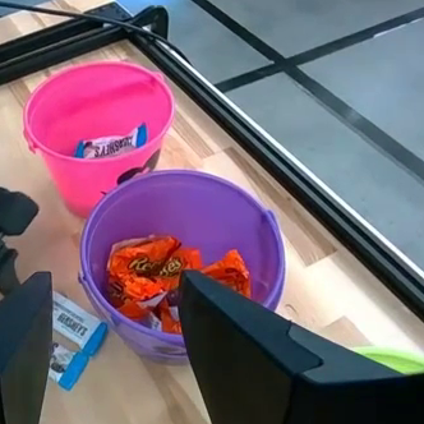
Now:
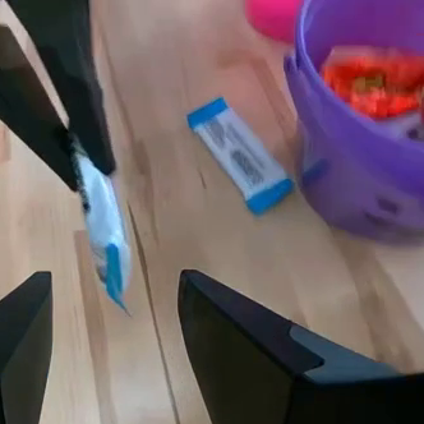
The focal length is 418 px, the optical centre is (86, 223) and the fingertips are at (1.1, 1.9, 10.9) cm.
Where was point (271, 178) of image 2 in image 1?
[91, 325]
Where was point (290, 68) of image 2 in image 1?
[80, 279]
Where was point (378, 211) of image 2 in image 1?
[159, 354]
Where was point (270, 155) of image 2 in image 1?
[85, 311]
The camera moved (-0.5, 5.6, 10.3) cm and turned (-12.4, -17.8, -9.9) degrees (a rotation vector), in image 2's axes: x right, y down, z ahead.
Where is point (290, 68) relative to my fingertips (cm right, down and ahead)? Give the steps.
In image 1: (80, 279)
Lens distortion: small
Corrected for the turn = (80, 279) rotated by (12.4, 17.8, 9.9) degrees = (211, 198)
Shift in y = 198 − 68 = 130 px
Pixels from centre = 198 − 223 = -25 px
Depth = (focal length × move down − pixels from centre × move ahead) ÷ shift = (418 × 5.6 − (-25) × 10.3) ÷ 130 = (2340.8 − (-257.5)) ÷ 130 = 2598.3 ÷ 130 = 20.0 cm
Right of the camera ≈ 9.9 cm
Down from the camera ≈ -7.5 cm
Offset = (right, down, depth) − fingertips = (9.9, -7.5, 20.0) − (1.1, 1.9, 10.9) = (8.8, -9.4, 9.1) cm
Between the fingers? no
